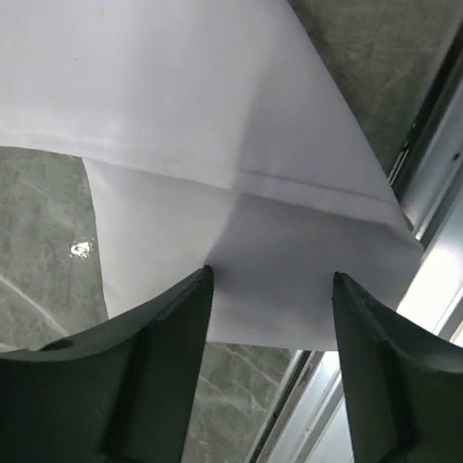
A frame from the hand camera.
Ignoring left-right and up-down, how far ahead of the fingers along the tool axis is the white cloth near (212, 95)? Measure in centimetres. For the fingertips to be even with the white cloth near (212, 95), the arm must advance 3.9cm.
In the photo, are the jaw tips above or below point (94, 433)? The jaw tips appear above point (94, 433) in the photo.
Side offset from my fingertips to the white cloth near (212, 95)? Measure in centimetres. The left-right offset of the white cloth near (212, 95) with respect to the end effector is 2.0cm to the left.
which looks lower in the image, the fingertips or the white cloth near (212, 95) In the image, the fingertips appear lower than the white cloth near (212, 95).
